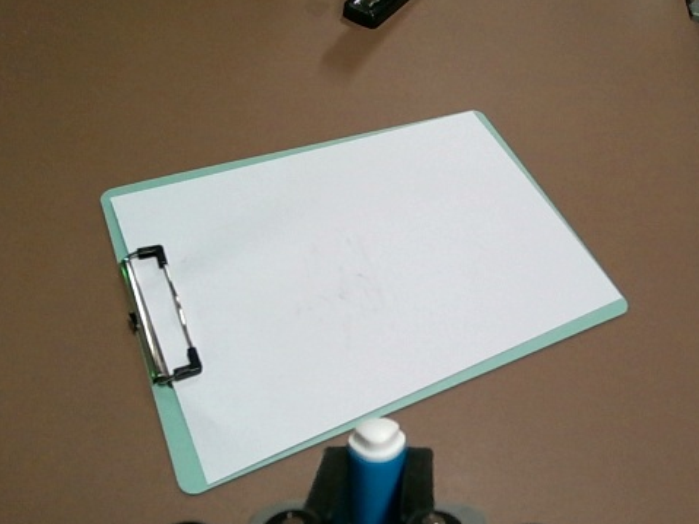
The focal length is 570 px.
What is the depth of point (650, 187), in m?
0.478
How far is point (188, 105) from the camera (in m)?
0.446
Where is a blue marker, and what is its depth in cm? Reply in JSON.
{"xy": [377, 441], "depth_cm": 14.1}
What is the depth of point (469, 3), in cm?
59.7
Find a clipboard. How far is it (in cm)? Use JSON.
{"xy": [361, 273], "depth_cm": 37.9}
